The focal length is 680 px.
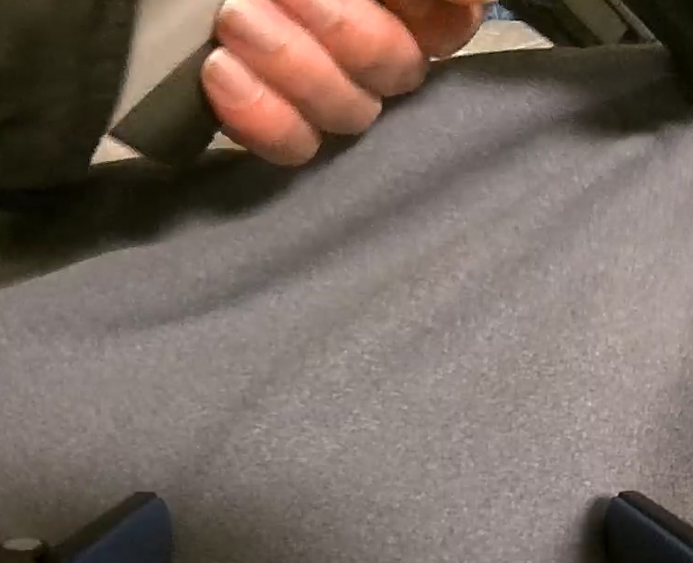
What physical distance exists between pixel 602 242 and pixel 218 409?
11.4cm

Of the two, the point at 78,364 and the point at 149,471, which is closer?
the point at 149,471

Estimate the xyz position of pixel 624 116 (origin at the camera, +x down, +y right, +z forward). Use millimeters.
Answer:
(-53, 86, 198)

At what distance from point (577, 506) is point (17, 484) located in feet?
0.442

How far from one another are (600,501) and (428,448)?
0.135ft

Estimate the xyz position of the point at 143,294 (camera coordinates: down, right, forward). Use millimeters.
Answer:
(3, -61, 199)

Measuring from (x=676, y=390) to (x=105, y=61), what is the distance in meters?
0.157

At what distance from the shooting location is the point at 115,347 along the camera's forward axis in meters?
0.188

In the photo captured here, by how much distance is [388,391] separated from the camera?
165mm

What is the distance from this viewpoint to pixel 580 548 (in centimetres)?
12.8

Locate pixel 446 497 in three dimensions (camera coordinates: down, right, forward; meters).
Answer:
(0.047, 0.022, 0.143)

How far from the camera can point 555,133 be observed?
197mm

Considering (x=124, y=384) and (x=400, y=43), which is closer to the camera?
(x=400, y=43)

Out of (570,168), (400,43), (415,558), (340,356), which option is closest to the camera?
(415,558)

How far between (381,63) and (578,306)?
80mm

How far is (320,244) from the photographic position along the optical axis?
0.199m

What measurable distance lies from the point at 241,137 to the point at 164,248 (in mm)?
66

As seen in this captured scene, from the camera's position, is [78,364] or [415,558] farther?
[78,364]

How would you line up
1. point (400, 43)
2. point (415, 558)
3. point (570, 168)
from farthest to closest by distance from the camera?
point (570, 168), point (400, 43), point (415, 558)

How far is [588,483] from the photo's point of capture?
0.460 feet

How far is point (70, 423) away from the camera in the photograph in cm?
17.0

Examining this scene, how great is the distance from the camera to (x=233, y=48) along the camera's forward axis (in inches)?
5.81

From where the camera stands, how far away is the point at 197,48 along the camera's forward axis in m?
0.148
